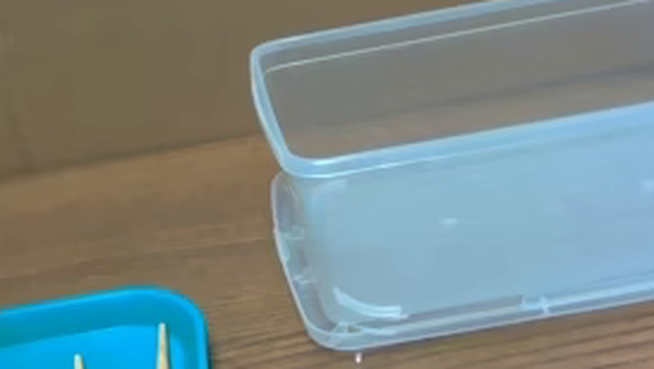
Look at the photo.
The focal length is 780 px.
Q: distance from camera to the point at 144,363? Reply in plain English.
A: Somewhere near 0.390 meters.
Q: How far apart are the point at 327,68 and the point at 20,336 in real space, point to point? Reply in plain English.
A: Around 0.242 meters, point to point.
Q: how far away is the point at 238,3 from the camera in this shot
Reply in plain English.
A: The point at 238,3 sits about 0.584 meters away.
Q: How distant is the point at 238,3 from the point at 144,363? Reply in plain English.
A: Around 0.300 meters, point to point.
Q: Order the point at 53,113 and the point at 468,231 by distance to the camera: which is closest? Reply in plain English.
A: The point at 468,231 is nearer.
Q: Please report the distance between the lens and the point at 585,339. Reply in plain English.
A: It's 0.381 meters away.
